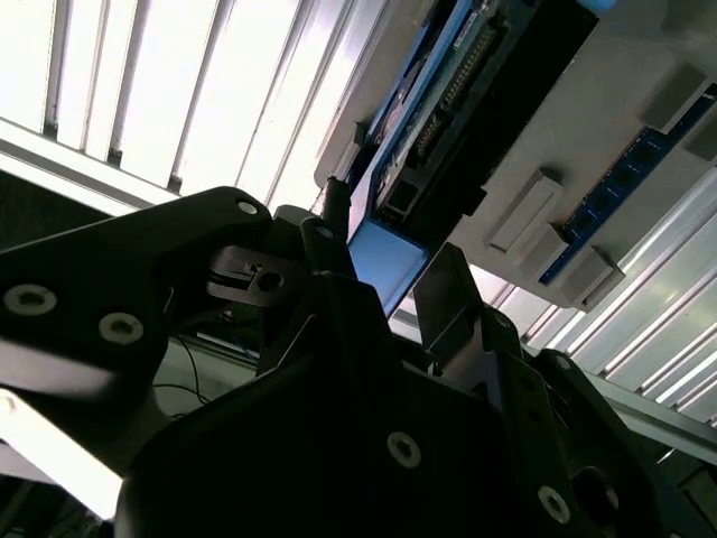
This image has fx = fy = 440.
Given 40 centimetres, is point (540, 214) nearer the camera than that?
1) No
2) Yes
2
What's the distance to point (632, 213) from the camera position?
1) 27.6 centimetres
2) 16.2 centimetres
1
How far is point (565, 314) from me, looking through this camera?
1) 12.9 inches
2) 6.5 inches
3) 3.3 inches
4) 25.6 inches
1
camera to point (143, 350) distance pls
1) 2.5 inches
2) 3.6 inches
1
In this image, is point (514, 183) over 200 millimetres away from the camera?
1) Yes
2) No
1
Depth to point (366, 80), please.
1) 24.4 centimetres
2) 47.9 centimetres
1
